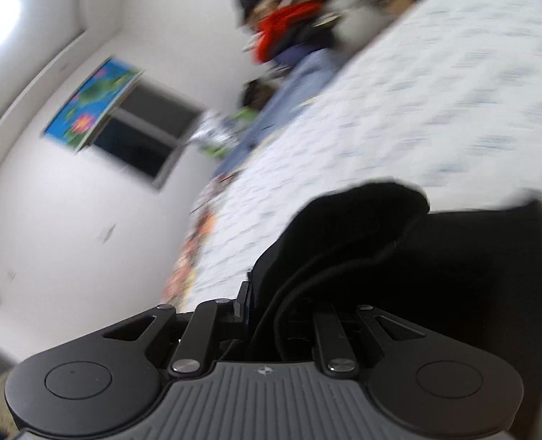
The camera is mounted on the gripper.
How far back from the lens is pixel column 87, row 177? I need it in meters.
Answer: 2.187 meters
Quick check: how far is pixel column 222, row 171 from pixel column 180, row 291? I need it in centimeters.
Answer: 87.9 centimeters
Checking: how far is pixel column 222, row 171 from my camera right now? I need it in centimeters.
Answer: 176.6 centimeters
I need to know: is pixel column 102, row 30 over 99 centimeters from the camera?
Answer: Yes
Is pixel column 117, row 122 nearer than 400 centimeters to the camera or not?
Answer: Yes
